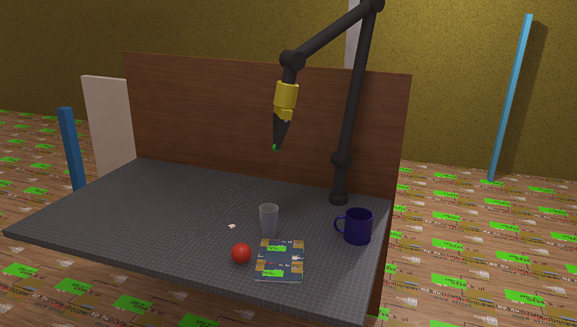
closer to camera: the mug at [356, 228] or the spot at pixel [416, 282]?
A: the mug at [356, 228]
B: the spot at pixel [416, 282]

A

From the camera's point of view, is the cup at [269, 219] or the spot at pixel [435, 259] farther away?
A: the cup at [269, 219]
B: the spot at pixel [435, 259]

B

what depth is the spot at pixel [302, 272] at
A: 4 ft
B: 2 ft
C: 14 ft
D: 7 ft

A

